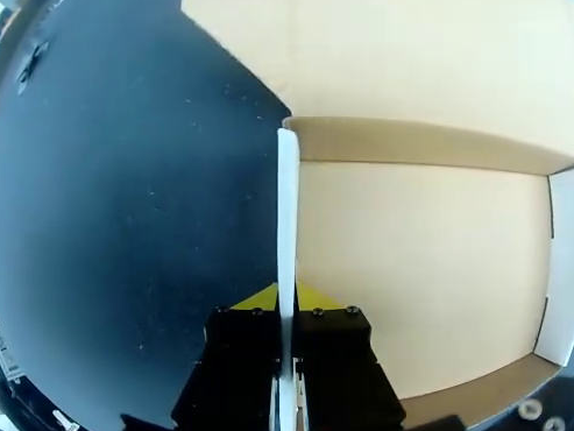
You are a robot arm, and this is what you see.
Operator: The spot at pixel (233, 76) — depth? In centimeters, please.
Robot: 12.3 cm.
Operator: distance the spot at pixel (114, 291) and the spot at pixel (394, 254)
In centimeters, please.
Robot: 16.6 cm.
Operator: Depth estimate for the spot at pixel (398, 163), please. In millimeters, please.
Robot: 113 mm.
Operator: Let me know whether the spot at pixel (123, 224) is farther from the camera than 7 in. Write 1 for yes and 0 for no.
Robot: 0
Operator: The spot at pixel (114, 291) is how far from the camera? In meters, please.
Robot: 0.124 m.
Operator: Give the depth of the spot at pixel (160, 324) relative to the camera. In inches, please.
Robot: 4.7 in.
